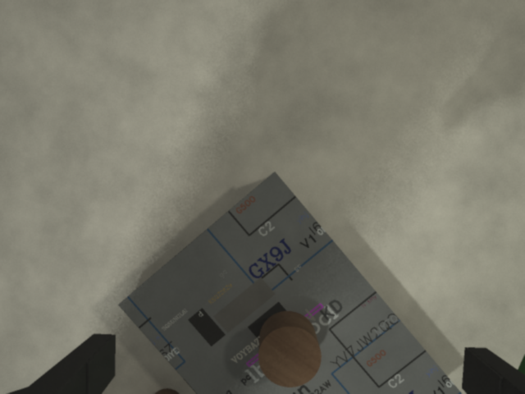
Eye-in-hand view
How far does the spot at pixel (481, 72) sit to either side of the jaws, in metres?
0.163 m right
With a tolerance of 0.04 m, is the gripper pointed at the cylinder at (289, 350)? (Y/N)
N
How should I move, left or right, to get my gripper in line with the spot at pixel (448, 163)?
right
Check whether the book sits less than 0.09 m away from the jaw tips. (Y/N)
N
